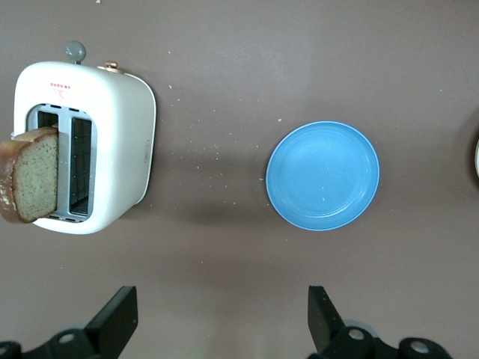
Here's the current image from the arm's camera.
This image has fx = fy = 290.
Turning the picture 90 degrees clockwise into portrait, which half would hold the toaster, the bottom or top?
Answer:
top
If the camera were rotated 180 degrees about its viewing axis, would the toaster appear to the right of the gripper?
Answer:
yes
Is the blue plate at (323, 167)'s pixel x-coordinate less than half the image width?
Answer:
no
